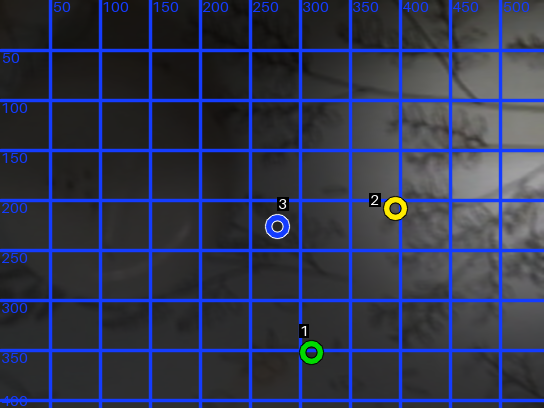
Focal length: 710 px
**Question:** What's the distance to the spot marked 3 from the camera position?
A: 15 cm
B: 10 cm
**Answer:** A

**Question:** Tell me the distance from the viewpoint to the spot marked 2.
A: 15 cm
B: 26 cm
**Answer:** A

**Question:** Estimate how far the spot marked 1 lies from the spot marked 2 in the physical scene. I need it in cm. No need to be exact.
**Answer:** 4 cm

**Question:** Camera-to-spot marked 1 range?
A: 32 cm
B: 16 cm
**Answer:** B

